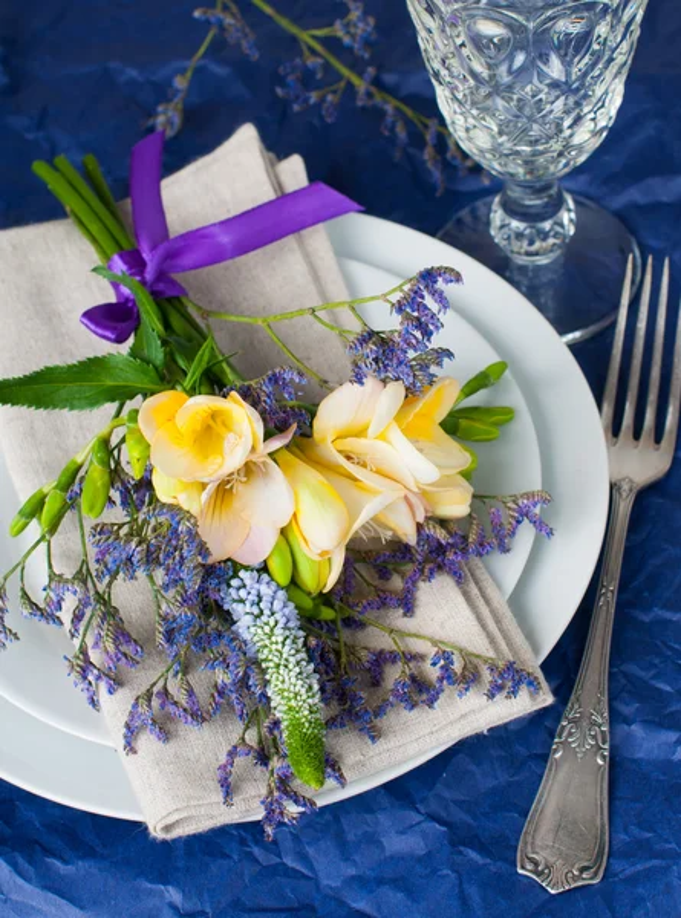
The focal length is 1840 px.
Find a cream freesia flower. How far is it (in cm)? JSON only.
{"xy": [394, 449], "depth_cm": 53.9}
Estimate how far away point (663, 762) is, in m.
0.580
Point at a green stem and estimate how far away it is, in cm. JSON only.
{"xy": [299, 312], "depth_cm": 56.1}
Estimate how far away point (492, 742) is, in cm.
58.7
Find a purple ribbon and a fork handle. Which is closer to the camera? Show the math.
Purple ribbon: pixel (195, 242), depth: about 64.0 cm
Fork handle: pixel (582, 747), depth: about 57.2 cm
Depths: 57.2 < 64.0
Closer to the camera: fork handle
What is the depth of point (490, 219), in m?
0.713
